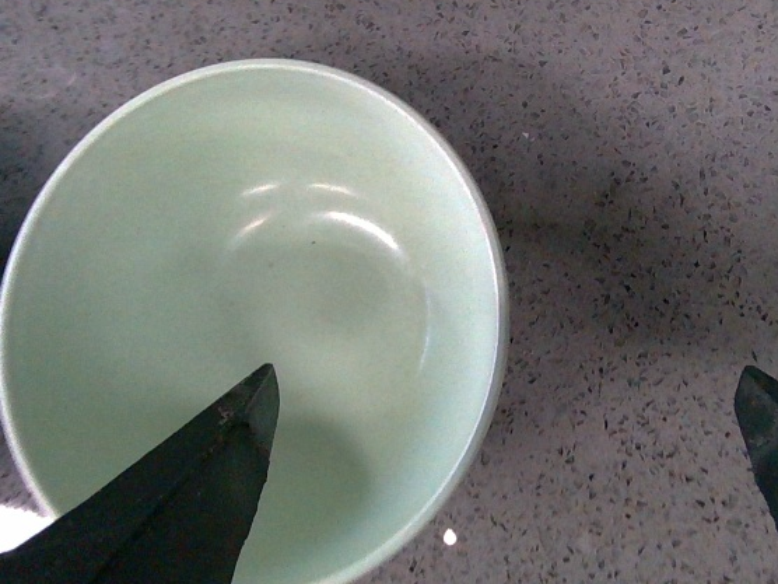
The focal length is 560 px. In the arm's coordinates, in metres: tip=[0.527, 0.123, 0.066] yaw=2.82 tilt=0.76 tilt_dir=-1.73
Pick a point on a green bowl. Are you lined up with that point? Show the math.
Green bowl: pixel (251, 303)
Spot straight below the gripper: (499, 379)
Offset right in the picture ≈ -0.087 m
Offset up in the picture ≈ 0.025 m
Picture right, in the arm's axes = (cos(yaw), sin(yaw)) = (cos(2.82), sin(2.82)) = (-0.949, 0.316)
Picture up, in the arm's axes = (-sin(yaw), cos(yaw)) = (-0.316, -0.949)
Move = offset right * picture right + offset up * picture up = -0.087 * (-0.949, 0.316) + 0.025 * (-0.316, -0.949) = (0.075, -0.051) m
New position = tip + move = (0.527, 0.123) + (0.075, -0.051) = (0.602, 0.072) m
Length of the move = sqrt(0.075^2 + (-0.051)^2) = 0.091 m
Lined up (within 0.02 m)? 0.091 >= 0.02, so no
